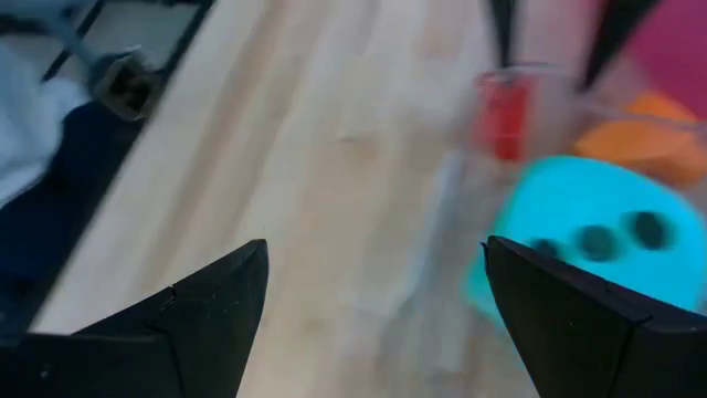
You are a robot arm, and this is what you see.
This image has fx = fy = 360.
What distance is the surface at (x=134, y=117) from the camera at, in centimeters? 33.1 cm
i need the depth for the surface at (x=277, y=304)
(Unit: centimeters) 25.3 cm
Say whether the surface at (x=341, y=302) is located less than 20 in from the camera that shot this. yep
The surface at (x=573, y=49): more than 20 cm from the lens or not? yep
